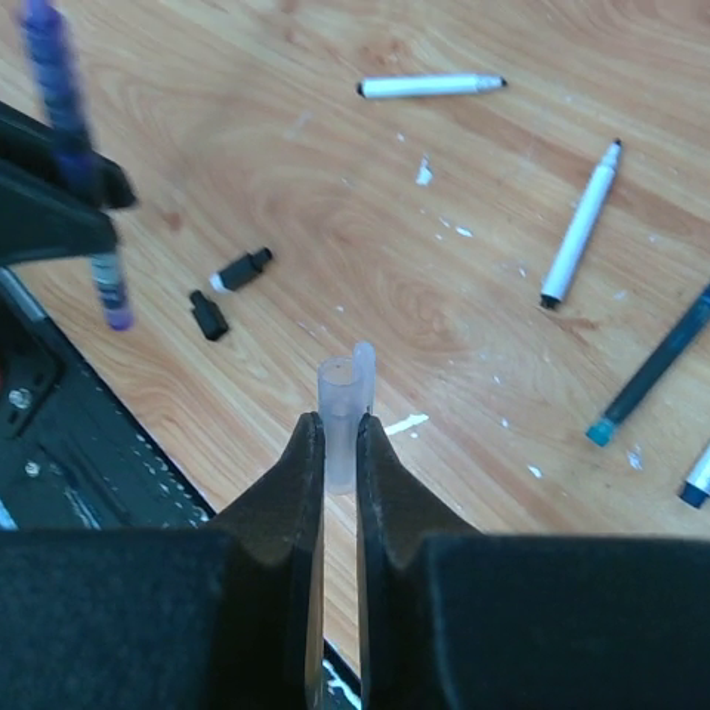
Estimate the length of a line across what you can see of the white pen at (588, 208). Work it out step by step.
Physical size ~ 8.6 cm
Edge pixels: (547, 306), (618, 139)
Size in pixels = sqrt((618 - 547)**2 + (306 - 139)**2) = 181 px
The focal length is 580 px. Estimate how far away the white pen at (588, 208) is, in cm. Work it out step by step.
Depth = focal length * physical size / size in pixels = 580 * 8.6 / 181 = 27.6 cm
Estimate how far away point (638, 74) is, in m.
0.275
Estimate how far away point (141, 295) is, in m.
0.388
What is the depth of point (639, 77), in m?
0.274
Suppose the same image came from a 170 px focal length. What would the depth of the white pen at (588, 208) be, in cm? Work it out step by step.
Depth = focal length * physical size / size in pixels = 170 * 8.6 / 181 = 8.1 cm
